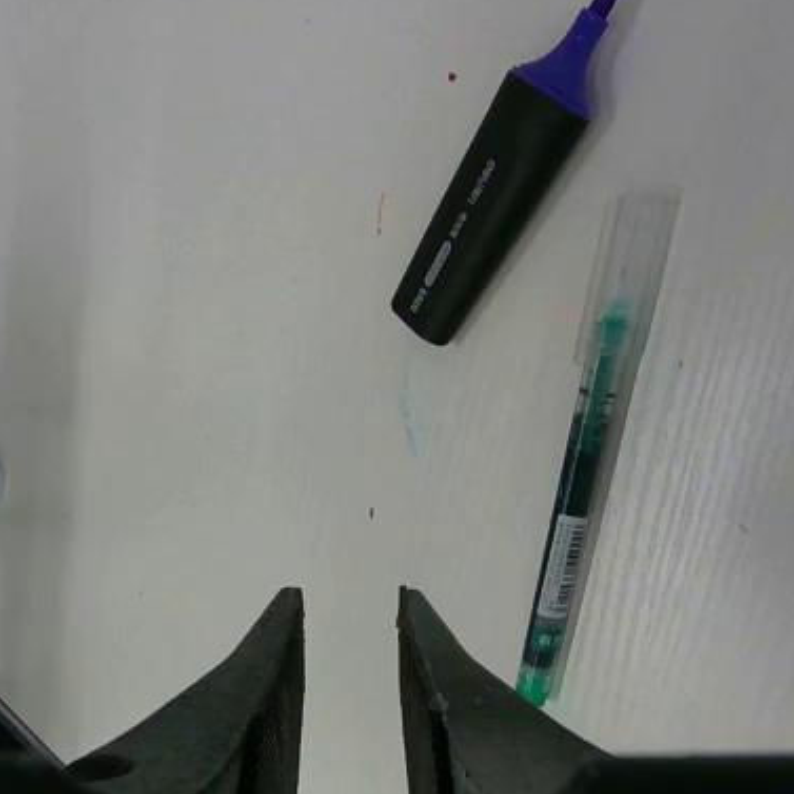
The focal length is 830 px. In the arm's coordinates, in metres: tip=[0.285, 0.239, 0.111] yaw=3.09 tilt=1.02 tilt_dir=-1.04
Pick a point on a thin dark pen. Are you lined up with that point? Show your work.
Thin dark pen: pixel (586, 470)
Where the gripper would land if lowered vertically: (601, 546)
Error right in the image ≈ -0.001 m
Error up in the image ≈ 0.021 m
Image right, in the arm's axes = (cos(yaw), sin(yaw)) = (cos(3.09), sin(3.09)) = (-0.999, 0.052)
Image up, in the arm's axes = (-sin(yaw), cos(yaw)) = (-0.052, -0.999)
Move = error right × image right + error up × image up = -0.001 × (-0.999, 0.052) + 0.021 × (-0.052, -0.999) = (0.000, -0.021) m
New position = tip + move = (0.285, 0.239) + (0.000, -0.021) = (0.285, 0.218) m
Length of the move = √(0.000² + (-0.021)²) = 0.021 m
Lined up (within 0.02 m)? 0.021 ≥ 0.02, so no
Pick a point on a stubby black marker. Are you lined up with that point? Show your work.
Stubby black marker: pixel (491, 186)
Where the gripper would land if lowered vertically: (601, 546)
Error right in the image ≈ -0.025 m
Error up in the image ≈ 0.097 m
Image right, in the arm's axes = (cos(yaw), sin(yaw)) = (cos(3.09), sin(3.09)) = (-0.999, 0.052)
Image up, in the arm's axes = (-sin(yaw), cos(yaw)) = (-0.052, -0.999)
Move = error right × image right + error up × image up = -0.025 × (-0.999, 0.052) + 0.097 × (-0.052, -0.999) = (0.020, -0.098) m
New position = tip + move = (0.285, 0.239) + (0.020, -0.098) = (0.305, 0.141) m
Length of the move = √(0.020² + (-0.098)²) = 0.100 m
Lined up (within 0.02 m)? 0.100 ≥ 0.02, so no
